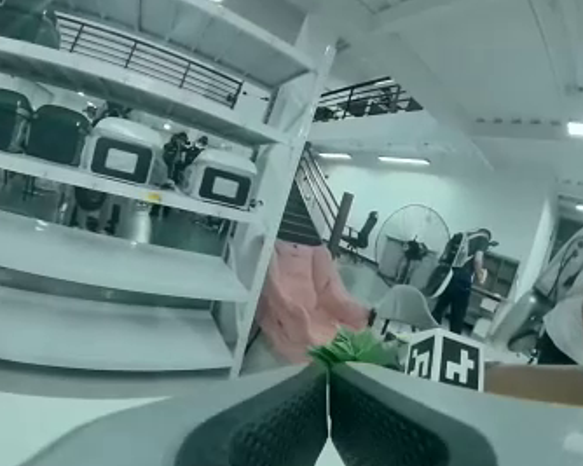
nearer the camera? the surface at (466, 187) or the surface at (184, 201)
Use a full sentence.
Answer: Depth-wise, of the surface at (466, 187) and the surface at (184, 201), the nearer is the surface at (184, 201).
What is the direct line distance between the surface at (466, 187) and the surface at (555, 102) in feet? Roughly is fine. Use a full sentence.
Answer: The distance from the surface at (466, 187) to the surface at (555, 102) is 7 feet.
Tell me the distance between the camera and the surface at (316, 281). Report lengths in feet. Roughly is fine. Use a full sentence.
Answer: Measured from the camera, the surface at (316, 281) is 7 feet away.
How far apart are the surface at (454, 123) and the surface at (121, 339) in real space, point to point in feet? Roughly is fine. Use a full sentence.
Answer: The estimated distance from the surface at (121, 339) to the surface at (454, 123) is 13 feet.
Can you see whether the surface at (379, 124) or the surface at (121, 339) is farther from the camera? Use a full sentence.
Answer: Of the surface at (379, 124) and the surface at (121, 339), the more remote from the camera is the surface at (379, 124).
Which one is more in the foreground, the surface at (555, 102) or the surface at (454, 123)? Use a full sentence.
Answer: In the comparison between the surface at (555, 102) and the surface at (454, 123), the closer to the camera is the surface at (555, 102).
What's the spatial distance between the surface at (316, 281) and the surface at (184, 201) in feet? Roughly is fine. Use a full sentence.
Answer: Going straight from the surface at (316, 281) to the surface at (184, 201) covers 4 feet.
